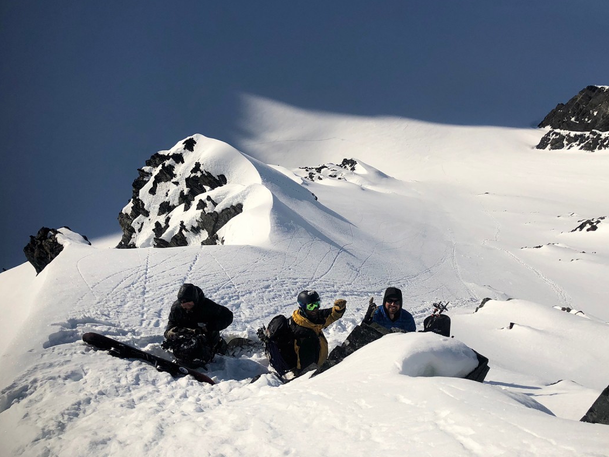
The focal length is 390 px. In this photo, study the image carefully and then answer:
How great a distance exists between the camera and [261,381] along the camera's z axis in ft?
15.2

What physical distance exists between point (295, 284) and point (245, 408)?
7.47 m

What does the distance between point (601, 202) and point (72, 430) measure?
125 ft

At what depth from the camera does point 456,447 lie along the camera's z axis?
2.27m

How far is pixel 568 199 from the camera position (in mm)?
32189

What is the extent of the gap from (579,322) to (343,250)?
8.66 metres

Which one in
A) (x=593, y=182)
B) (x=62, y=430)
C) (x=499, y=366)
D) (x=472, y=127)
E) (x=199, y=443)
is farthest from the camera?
(x=472, y=127)

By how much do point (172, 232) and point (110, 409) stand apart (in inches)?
836

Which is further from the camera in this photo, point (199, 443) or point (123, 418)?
point (123, 418)

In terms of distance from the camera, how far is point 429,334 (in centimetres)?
405

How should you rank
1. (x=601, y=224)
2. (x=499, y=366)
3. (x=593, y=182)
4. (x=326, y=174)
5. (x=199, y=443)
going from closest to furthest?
(x=199, y=443) < (x=499, y=366) < (x=601, y=224) < (x=593, y=182) < (x=326, y=174)

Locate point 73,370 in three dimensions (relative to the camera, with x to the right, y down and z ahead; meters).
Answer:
(-2.63, 1.61, 4.55)

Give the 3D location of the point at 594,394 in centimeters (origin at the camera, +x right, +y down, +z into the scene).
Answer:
(318, 182, 414)

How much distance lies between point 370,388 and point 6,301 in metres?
9.61

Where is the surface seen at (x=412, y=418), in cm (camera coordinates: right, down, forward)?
(75, 131, 267)

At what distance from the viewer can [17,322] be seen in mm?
6157

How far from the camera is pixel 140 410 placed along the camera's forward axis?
3694mm

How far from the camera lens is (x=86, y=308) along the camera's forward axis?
660 centimetres

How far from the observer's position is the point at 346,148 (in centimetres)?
6861

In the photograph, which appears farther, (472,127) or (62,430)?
(472,127)

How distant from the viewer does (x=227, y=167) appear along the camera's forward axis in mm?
24052

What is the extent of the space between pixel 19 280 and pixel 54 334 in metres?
11.0

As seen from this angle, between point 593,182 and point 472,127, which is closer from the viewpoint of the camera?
point 593,182
